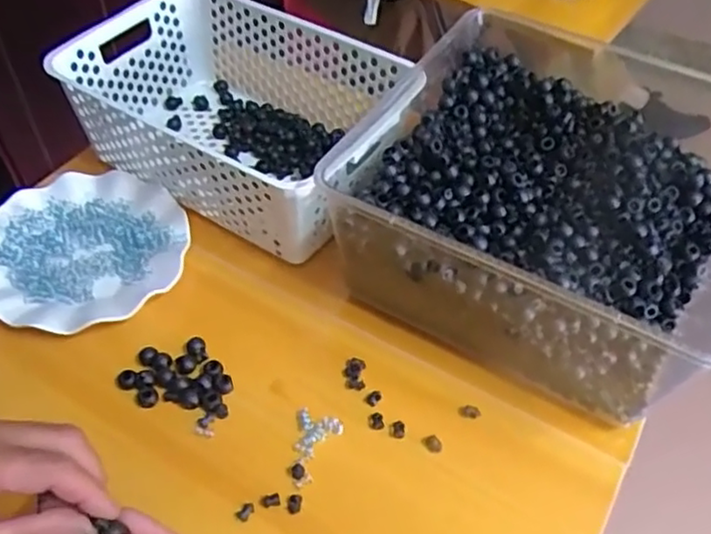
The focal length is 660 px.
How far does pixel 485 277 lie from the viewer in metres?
0.475

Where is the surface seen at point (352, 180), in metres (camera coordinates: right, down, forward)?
(-0.003, -0.076, 0.584)

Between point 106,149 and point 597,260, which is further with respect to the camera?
point 106,149

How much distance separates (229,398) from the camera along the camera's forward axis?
51.6 cm

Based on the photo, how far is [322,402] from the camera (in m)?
0.513

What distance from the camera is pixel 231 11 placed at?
2.276 ft

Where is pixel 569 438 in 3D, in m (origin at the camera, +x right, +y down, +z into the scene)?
(0.163, 0.130, 0.499)

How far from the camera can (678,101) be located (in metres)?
1.440

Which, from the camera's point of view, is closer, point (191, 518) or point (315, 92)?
point (191, 518)

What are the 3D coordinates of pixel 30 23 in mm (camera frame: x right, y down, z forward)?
(-518, -388, 1048)

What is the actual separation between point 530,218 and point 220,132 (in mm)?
341

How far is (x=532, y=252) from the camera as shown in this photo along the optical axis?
53.7 cm

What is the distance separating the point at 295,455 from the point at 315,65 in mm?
404

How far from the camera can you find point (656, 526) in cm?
97.9

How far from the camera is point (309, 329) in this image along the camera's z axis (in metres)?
0.568

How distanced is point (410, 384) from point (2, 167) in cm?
72.7

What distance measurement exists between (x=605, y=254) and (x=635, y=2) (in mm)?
614

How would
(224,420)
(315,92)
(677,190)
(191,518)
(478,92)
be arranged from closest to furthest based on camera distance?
(191,518) < (224,420) < (677,190) < (478,92) < (315,92)

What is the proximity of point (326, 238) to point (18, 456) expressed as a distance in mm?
334

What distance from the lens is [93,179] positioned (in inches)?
25.12

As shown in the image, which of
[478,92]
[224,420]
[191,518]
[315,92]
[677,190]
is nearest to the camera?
[191,518]

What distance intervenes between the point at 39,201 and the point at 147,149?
0.120 m
